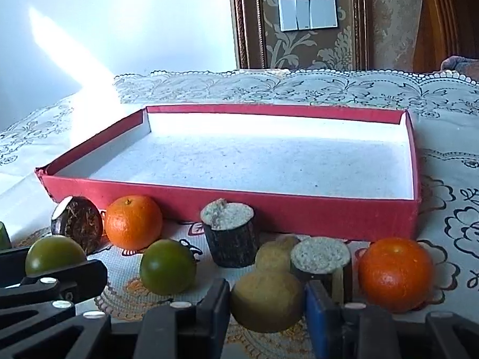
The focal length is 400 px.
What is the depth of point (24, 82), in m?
0.86
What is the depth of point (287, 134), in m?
0.43
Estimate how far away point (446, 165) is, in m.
0.35
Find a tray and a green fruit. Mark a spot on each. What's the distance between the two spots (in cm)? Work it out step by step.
Tray: at (338, 173), depth ≈ 34.8 cm
Green fruit: at (167, 268), depth ≈ 21.9 cm
Offset in the image plane ≈ 13.5 cm
Depth offset = 34.8 − 21.9 = 12.9 cm
Distance = √(offset in the image plane² + depth offset²) = √(13.5² + 12.9²) = 18.7 cm
